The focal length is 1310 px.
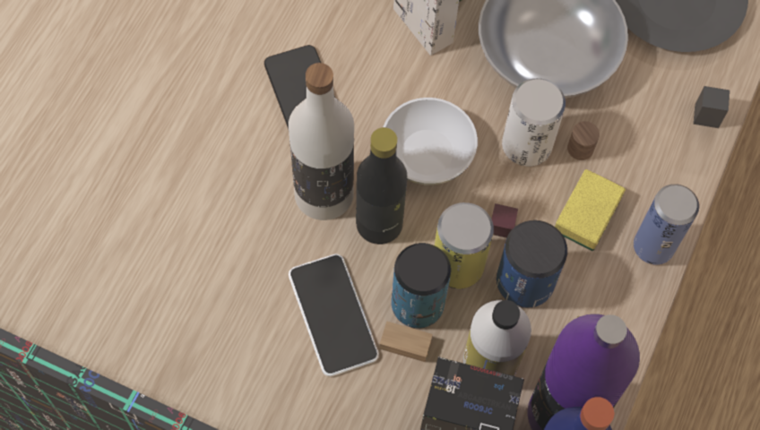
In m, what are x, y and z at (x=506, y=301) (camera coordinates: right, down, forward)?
(0.140, 0.095, 1.447)

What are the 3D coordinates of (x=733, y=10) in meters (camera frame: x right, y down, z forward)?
(0.484, -0.281, 1.798)

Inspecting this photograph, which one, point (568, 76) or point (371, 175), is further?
point (568, 76)

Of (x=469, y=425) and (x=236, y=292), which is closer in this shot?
(x=469, y=425)

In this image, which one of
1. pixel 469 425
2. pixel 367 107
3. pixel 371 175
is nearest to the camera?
pixel 469 425

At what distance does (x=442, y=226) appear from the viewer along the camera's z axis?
153.6 centimetres

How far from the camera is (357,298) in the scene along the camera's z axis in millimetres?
1618

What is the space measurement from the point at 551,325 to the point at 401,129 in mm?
322

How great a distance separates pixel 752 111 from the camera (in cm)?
275.7

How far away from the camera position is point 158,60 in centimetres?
175.9

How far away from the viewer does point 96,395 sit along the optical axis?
1.20 metres

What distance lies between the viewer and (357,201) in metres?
1.59

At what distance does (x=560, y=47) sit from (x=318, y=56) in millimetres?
328

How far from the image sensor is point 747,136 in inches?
107.56

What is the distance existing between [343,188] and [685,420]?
1.15 metres

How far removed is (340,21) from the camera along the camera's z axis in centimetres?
179.0

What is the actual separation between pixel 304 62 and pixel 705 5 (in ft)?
1.84

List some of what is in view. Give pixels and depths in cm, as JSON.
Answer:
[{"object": "can", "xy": [533, 122], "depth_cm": 159.8}]
